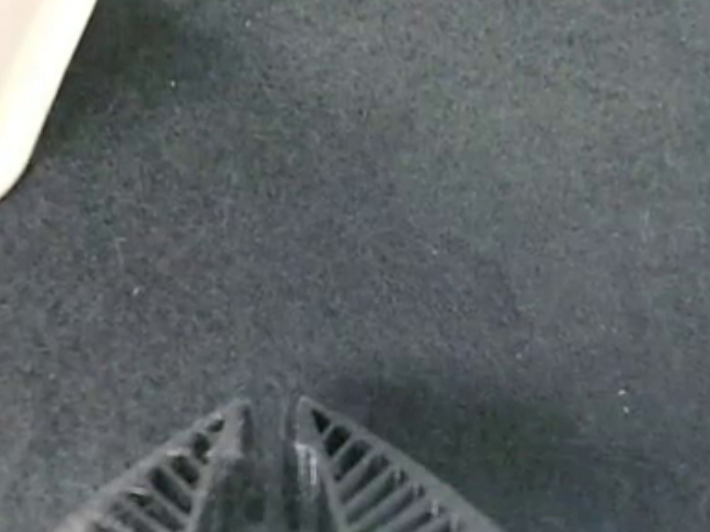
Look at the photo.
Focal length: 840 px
1. So how far away from us is the surface at column 575, row 200 in this picture? I need it in cm. Leave out the unit.
15.8
2. Can you measure the surface at column 575, row 200 to the surface at column 699, row 285? I need it in cm. Leave out the unit.
2.7
3. Work out how far the surface at column 220, row 494 is from the camera's viewpoint. I need it in cm. Leave out the unit.
10.9
4. Find the distance between the surface at column 392, row 276 and the camera. I need it in cm. Leave out the unit.
15.1
5. in the picture how much farther away the surface at column 699, row 285 is than the surface at column 256, row 529
I need it in cm. Leave out the unit.
2.3
6. What's the straight distance from the surface at column 559, row 470 over to the surface at column 256, row 529? I need it in cm. Leave out the unit.
5.2
